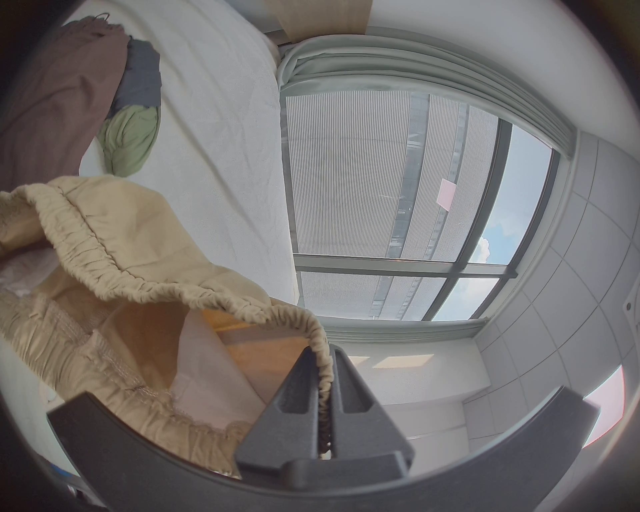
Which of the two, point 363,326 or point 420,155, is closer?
point 420,155

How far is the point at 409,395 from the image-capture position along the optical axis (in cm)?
149.2

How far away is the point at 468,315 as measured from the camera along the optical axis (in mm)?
1919

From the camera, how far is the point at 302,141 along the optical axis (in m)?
1.01

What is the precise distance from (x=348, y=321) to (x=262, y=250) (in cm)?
141.7

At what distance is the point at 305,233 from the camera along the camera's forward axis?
1455mm

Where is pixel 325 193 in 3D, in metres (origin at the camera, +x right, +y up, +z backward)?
(0.041, 0.459, -1.232)

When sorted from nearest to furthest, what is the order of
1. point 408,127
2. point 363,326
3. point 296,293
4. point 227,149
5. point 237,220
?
point 227,149, point 237,220, point 408,127, point 296,293, point 363,326

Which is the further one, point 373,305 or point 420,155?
point 373,305

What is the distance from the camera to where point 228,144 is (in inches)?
17.78

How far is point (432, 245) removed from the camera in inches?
55.27

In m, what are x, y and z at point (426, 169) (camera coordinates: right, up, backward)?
(0.759, 0.616, -1.029)

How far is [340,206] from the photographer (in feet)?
4.22

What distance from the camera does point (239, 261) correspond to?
609 mm

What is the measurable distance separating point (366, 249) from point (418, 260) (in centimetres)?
54.1

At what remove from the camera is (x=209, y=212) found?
16.75 inches

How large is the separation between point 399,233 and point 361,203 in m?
0.43

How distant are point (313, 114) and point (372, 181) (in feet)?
1.96

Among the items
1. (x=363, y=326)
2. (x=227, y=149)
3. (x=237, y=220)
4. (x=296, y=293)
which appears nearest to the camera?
(x=227, y=149)

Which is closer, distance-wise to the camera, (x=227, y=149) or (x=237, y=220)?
(x=227, y=149)

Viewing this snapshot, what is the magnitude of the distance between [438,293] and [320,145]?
1.86 metres

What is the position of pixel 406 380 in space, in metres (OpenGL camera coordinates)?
(1.020, -1.464, -1.635)

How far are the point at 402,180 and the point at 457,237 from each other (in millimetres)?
791
